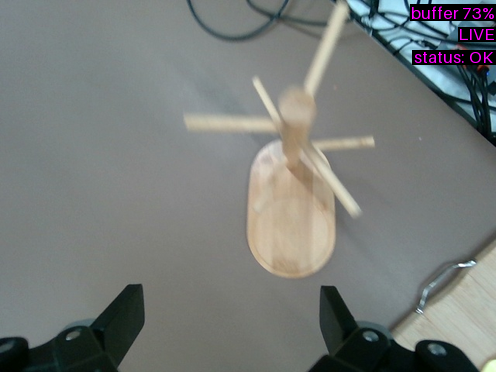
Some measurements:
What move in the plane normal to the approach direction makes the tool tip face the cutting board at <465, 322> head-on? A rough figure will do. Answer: 0.33 meters right, 0.16 meters down
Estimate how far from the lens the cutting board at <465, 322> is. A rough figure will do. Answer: 0.44 meters
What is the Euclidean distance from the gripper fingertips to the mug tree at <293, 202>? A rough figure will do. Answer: 0.33 meters
